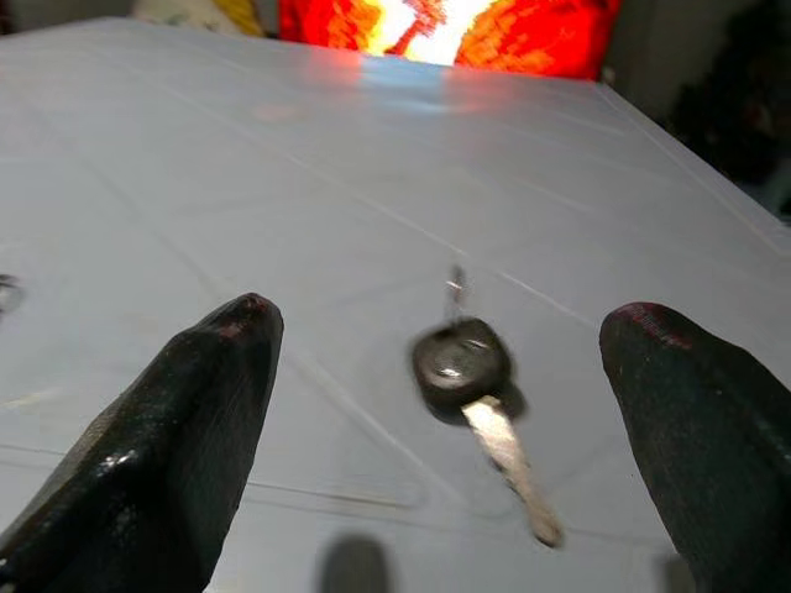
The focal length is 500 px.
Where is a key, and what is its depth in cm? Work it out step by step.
Location: (460, 361)
Edge pixels: (439, 329), (560, 544)
Size in the image = sqrt((560 - 439)**2 + (544 - 329)**2) = 247 px
True size ~ 8.2 cm
Distance = focal length * true size / size in the image = 500 * 8.2 / 247 = 16.6 cm
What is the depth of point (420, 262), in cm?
25.3
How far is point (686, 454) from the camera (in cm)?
7.4
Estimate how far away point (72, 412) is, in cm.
15.6
